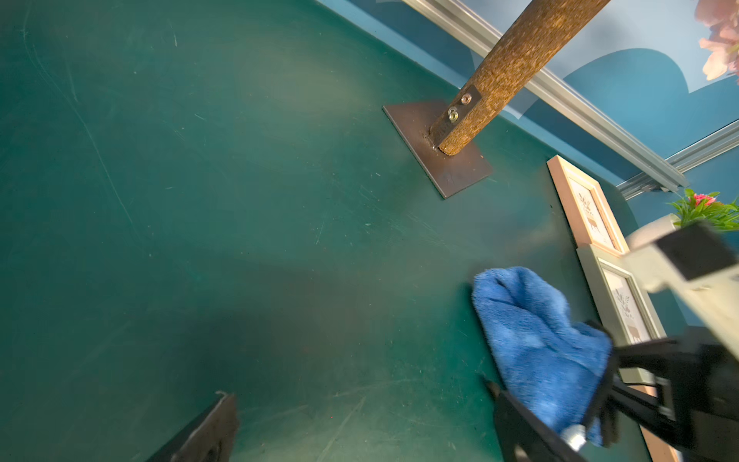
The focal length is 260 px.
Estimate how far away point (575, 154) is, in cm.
54.7
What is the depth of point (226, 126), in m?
0.217
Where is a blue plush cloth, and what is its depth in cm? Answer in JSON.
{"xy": [550, 355], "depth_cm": 21.6}
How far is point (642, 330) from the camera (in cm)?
38.6
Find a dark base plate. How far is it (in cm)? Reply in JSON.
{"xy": [455, 172], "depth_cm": 33.6}
